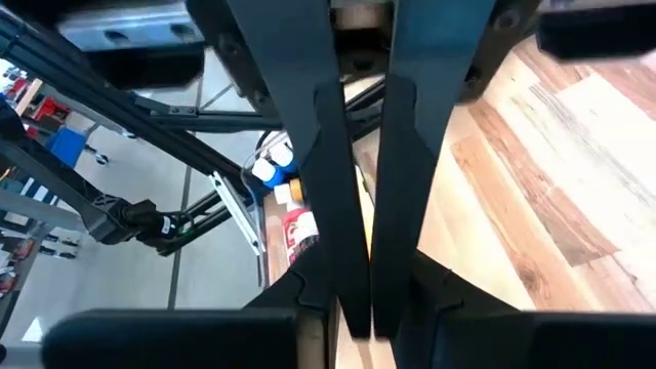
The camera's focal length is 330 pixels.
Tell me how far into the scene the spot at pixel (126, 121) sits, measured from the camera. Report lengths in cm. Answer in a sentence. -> I'd estimate 42.6 centimeters.
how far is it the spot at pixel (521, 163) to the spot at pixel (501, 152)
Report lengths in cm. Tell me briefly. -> Roughly 2.6 centimeters.
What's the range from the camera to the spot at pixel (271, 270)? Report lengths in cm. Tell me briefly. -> 50.8 centimeters or so.
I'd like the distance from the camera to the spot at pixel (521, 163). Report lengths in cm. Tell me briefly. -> Looks like 36.3 centimeters.
